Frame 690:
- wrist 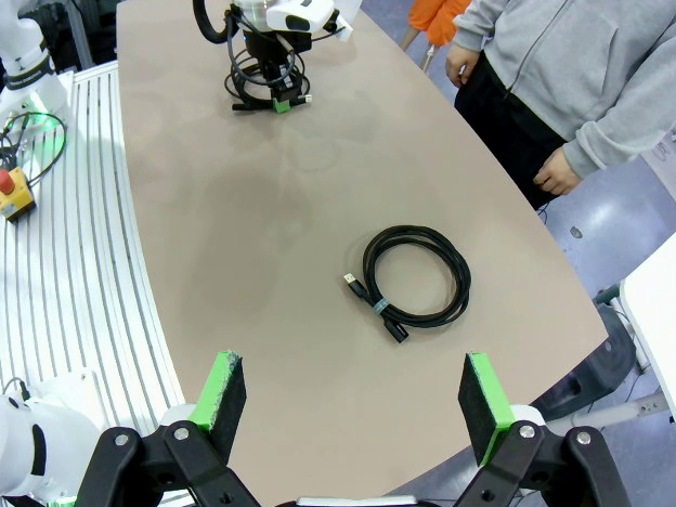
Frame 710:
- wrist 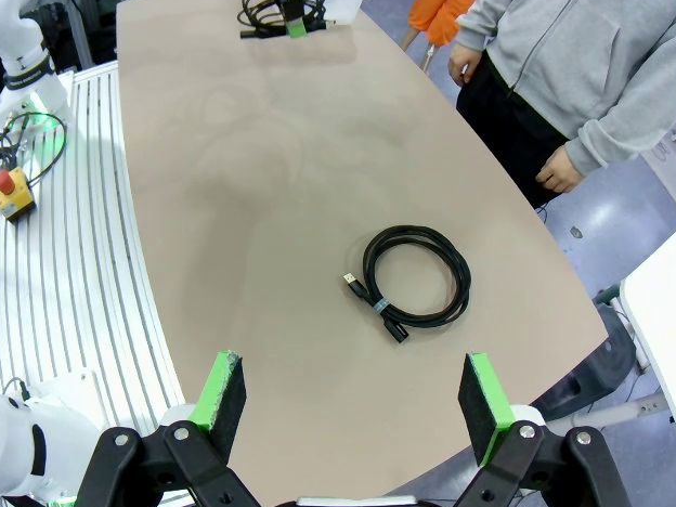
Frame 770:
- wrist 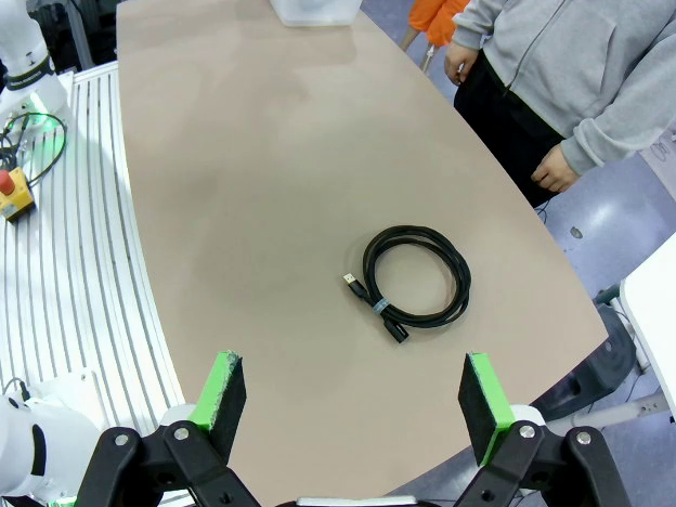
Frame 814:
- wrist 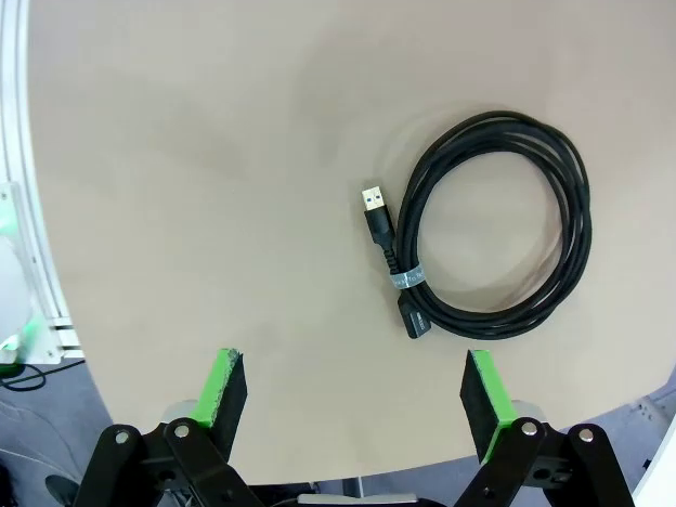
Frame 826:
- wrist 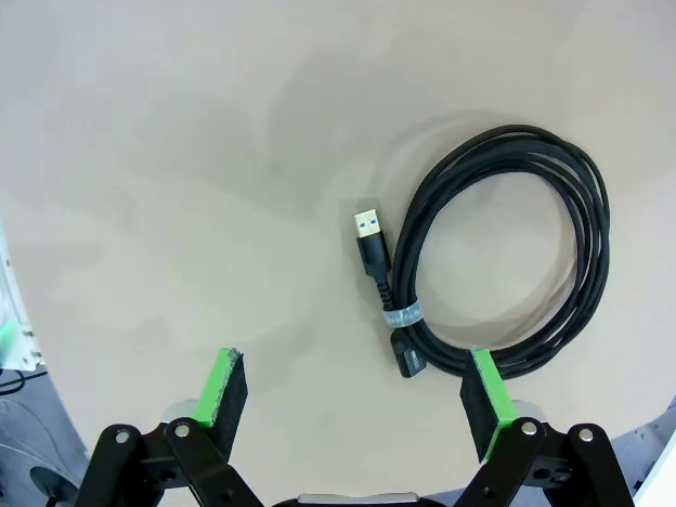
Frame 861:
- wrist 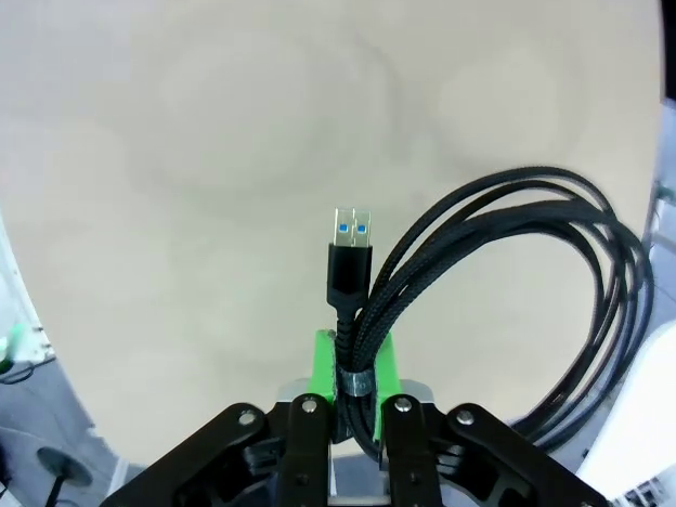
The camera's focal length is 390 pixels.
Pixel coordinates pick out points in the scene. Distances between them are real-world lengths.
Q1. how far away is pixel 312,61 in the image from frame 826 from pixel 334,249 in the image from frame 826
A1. 101mm

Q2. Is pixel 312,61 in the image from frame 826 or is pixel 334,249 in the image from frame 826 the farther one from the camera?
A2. Pixel 334,249 in the image from frame 826

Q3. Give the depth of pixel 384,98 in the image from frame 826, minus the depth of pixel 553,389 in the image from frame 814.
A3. -117mm

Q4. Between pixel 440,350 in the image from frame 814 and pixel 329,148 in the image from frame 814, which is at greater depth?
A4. Pixel 440,350 in the image from frame 814

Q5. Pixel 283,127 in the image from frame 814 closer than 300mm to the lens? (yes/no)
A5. Yes

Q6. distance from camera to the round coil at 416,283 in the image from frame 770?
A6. 511mm

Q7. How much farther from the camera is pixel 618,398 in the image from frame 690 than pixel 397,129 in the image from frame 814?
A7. 1130mm

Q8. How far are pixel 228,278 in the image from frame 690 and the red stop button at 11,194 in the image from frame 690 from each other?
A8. 531mm

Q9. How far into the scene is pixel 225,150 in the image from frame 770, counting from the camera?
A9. 572mm

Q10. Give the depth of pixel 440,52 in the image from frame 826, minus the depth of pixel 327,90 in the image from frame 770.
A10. -494mm

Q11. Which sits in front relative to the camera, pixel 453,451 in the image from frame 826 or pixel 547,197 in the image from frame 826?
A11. Pixel 547,197 in the image from frame 826

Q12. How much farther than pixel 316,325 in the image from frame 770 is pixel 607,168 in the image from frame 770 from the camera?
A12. 1760mm

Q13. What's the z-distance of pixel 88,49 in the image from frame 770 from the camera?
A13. 1527mm

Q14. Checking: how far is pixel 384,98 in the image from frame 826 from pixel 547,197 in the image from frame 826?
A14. 116mm

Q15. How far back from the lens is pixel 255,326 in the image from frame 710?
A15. 448mm

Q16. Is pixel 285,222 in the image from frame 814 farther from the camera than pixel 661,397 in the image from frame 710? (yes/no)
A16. No

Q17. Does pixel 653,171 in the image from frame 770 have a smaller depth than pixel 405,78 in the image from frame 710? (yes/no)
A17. No

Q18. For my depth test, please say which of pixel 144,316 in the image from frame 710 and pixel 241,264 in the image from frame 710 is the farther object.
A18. Pixel 144,316 in the image from frame 710

